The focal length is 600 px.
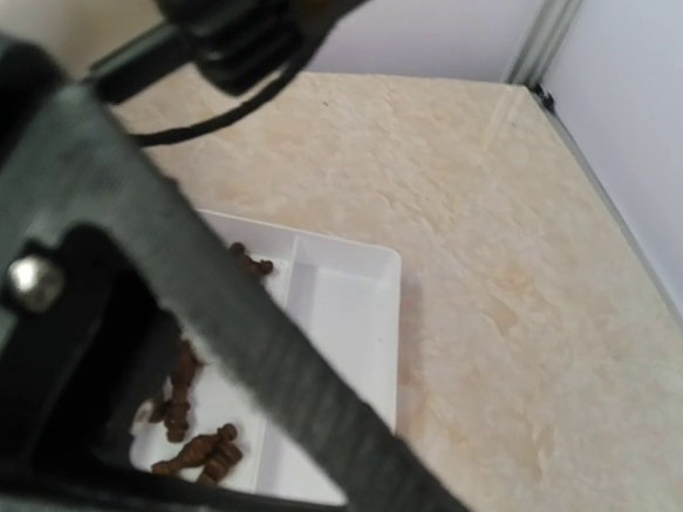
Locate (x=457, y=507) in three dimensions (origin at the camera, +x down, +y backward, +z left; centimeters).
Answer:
(3.2, -7.2, -1.5)

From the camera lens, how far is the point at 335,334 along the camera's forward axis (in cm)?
44.0

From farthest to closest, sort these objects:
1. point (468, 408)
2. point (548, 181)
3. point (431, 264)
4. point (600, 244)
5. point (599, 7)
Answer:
point (599, 7)
point (548, 181)
point (600, 244)
point (431, 264)
point (468, 408)

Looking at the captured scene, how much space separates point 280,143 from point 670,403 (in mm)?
424

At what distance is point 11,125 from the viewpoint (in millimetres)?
69

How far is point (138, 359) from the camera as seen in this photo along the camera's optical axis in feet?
0.337

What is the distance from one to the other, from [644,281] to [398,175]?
0.877 ft

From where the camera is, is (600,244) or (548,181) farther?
(548,181)

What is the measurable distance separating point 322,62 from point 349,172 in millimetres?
227

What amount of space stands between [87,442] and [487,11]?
743 millimetres

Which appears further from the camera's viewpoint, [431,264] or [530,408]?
[431,264]

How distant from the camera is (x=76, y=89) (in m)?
0.071

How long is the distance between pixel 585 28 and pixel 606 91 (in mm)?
94

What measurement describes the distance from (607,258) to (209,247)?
0.567 meters

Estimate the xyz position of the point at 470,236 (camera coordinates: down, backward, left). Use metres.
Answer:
(-0.018, -0.540, -0.118)

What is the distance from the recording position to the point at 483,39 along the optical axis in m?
0.750

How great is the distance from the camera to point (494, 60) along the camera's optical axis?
784 millimetres

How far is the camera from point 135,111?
1.802 ft

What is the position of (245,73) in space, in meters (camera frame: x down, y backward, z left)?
(-0.035, -0.111, 0.018)

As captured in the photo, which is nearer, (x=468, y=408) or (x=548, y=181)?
(x=468, y=408)

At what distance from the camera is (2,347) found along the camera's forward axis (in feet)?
0.215

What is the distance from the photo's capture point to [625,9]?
0.626 m

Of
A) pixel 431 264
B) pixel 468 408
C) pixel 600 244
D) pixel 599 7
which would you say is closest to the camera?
pixel 468 408
